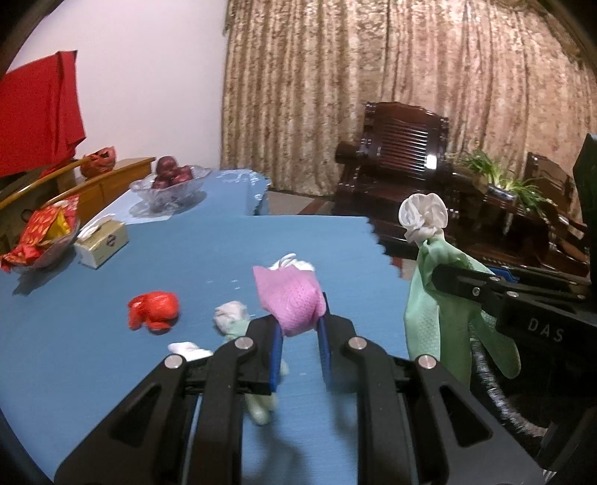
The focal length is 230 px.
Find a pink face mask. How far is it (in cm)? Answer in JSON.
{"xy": [289, 299], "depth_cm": 10.4}
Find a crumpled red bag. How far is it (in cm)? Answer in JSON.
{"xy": [155, 310], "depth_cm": 23.9}
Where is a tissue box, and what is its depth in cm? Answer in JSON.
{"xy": [103, 243], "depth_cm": 34.3}
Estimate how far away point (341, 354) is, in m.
0.074
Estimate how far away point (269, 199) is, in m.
2.151
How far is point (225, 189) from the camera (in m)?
0.762
